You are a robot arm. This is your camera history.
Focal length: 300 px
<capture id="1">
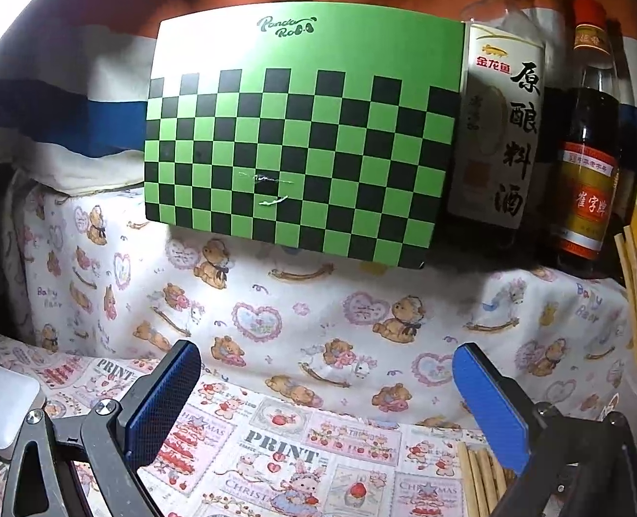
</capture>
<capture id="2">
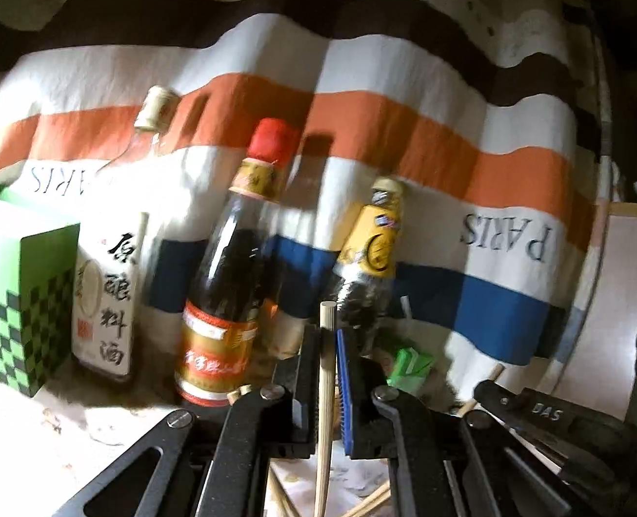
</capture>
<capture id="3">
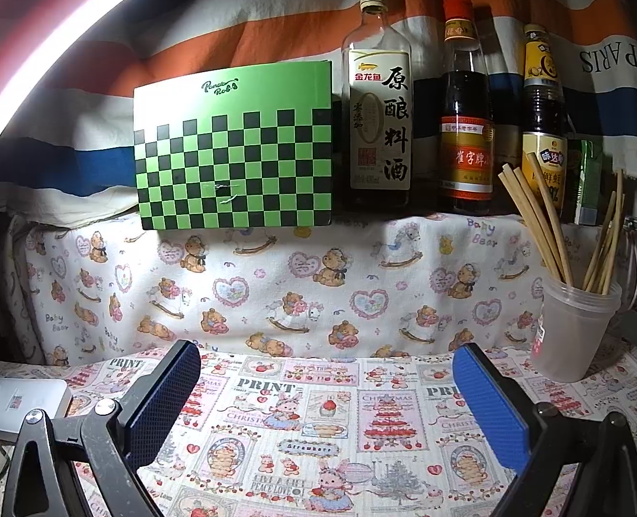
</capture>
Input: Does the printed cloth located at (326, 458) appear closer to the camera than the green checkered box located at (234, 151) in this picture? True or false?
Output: true
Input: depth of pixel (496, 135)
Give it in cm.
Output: 28.4cm
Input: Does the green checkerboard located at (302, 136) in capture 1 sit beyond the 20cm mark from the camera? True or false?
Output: false
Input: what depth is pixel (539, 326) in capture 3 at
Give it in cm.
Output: 24.7cm
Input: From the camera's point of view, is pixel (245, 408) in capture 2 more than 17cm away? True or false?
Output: false
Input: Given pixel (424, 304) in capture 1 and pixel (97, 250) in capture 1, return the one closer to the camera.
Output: pixel (424, 304) in capture 1
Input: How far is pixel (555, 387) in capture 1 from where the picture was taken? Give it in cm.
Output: 17.6cm
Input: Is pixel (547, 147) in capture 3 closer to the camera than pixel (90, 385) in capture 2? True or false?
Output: false
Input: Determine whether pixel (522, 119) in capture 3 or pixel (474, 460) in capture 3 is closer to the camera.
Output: pixel (474, 460) in capture 3
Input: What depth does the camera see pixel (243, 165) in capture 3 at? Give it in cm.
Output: 21.6cm
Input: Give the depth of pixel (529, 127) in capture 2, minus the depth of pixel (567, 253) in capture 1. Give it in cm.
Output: 5.2cm
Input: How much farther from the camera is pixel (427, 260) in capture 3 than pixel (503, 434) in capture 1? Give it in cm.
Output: 19.4cm
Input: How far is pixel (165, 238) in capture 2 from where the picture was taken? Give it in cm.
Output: 22.2cm
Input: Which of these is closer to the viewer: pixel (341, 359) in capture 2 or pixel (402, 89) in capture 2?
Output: pixel (341, 359) in capture 2
